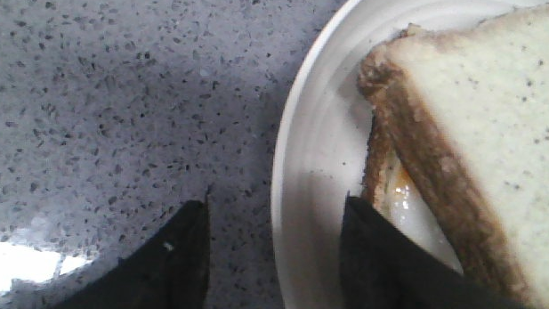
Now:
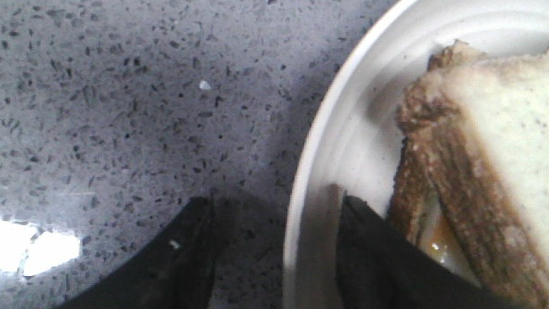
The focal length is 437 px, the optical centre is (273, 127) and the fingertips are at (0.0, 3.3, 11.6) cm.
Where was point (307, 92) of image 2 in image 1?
[290, 75]
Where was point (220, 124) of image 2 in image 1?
[217, 103]
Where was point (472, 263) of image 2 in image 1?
[423, 193]
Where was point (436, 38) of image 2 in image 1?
[396, 25]
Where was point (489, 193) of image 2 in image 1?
[427, 133]
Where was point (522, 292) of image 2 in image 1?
[460, 211]
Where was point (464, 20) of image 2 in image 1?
[419, 8]
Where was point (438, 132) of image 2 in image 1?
[389, 92]
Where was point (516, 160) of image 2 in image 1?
[450, 108]
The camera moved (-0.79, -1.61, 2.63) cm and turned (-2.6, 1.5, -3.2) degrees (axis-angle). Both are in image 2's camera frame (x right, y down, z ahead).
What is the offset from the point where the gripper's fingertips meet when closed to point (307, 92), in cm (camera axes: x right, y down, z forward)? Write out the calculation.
Match in image 1: (290, 75)
Lens distortion: small
Corrected for the turn = (290, 75) rotated by (2.6, -1.5, 3.2) degrees = (282, 56)
Shift in y = 56 - 92 = -36 px
Pixels from centre = 56 - 127 = -71 px
Depth = (focal length · move down - pixels from centre · move ahead) / shift = (437 · (-1.61) - (-71) · 2.63) / (-36) = (-703.57 - (-186.73)) / (-36) = -516.84 / (-36) = 14.4 cm
Right of the camera = (x - centre x) · depth / focal length = (307 - 273) · 14.4 / 437 = 1.1 cm
Down from the camera = (y - centre y) · depth / focal length = (92 - 127) · 14.4 / 437 = -1.2 cm
From the fingertips = (right, down, depth) - fingertips = (1.1, -1.2, 14.4) - (0.0, 3.3, 11.6) = (1.1, -4.5, 2.8) cm
Would the fingertips close on that exact spot? no
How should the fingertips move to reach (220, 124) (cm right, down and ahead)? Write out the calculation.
Match in image 1: (217, 103)
Lens distortion: small
Corrected for the turn = (217, 103) rotated by (2.6, -1.5, 3.2) degrees = (207, 79)
Shift in y = 79 - 124 = -45 px
Pixels from centre = 79 - 127 = -48 px
Depth = (focal length · move down - pixels from centre · move ahead) / shift = (437 · (-1.61) - (-48) · 2.63) / (-45) = (-703.57 - (-126.24)) / (-45) = -577.33 / (-45) = 12.8 cm
Right of the camera = (x - centre x) · depth / focal length = (220 - 273) · 12.8 / 437 = -1.6 cm
Down from the camera = (y - centre y) · depth / focal length = (124 - 127) · 12.8 / 437 = -0.1 cm
From the fingertips = (right, down, depth) - fingertips = (-1.6, -0.1, 12.8) - (0.0, 3.3, 11.6) = (-1.6, -3.4, 1.2) cm
Would the fingertips close on that exact spot? no
